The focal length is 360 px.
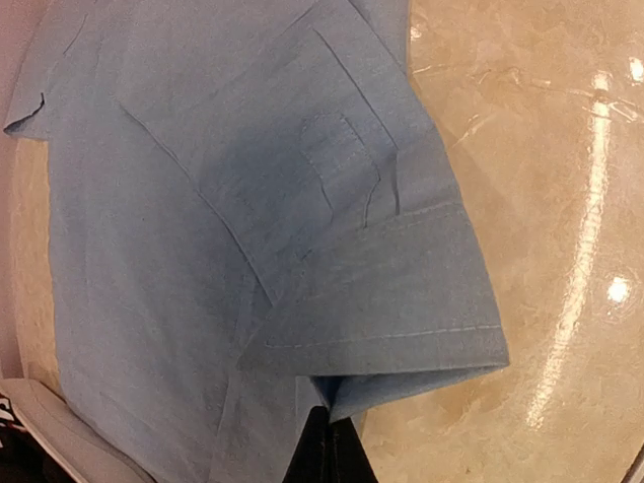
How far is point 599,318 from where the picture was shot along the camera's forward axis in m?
0.139

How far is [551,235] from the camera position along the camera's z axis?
0.148 meters

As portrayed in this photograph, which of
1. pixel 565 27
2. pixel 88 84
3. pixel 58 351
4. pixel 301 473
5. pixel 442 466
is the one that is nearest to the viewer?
pixel 301 473

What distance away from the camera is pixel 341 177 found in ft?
0.589

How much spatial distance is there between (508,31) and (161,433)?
37.9 centimetres

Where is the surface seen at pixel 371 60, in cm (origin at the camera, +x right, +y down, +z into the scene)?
(2.5, -9.3, 16.7)

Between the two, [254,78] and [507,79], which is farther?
[254,78]

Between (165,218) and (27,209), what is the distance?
0.946ft

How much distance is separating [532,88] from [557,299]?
10.5 centimetres

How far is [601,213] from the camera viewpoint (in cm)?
13.6

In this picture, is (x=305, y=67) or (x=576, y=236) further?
(x=305, y=67)

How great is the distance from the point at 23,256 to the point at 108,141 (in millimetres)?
261

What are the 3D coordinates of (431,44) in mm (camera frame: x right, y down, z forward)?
(57, -103, 162)

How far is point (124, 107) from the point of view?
0.796ft

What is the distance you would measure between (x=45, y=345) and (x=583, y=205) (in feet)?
1.795

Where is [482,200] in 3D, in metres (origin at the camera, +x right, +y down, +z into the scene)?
(0.077, -0.020, 0.160)

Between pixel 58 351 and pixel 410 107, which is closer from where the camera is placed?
pixel 410 107

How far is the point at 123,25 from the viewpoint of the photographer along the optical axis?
240 millimetres

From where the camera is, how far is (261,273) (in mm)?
204

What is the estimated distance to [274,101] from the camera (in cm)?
18.8

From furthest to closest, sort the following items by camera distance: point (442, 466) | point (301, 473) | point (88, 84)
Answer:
point (88, 84), point (442, 466), point (301, 473)

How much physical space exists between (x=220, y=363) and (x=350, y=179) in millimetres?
146

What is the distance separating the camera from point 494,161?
156mm
